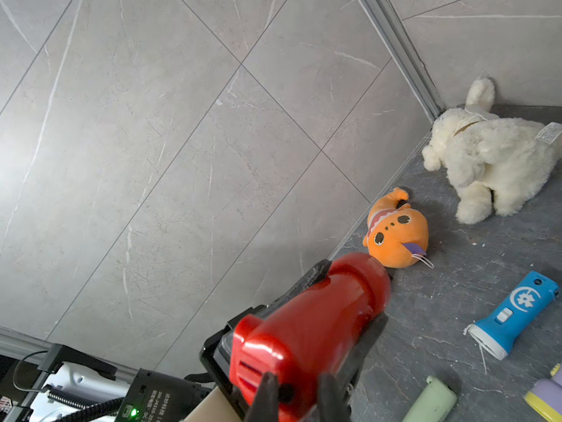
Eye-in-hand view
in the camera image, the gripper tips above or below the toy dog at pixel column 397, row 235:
Below.
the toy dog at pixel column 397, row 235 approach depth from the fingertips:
374mm.
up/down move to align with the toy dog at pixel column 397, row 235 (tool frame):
Down by 143mm.
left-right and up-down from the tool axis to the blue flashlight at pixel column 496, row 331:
Right by 246mm and down by 180mm.
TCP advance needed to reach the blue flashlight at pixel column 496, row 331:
201mm.
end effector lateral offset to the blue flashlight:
Right by 246mm.
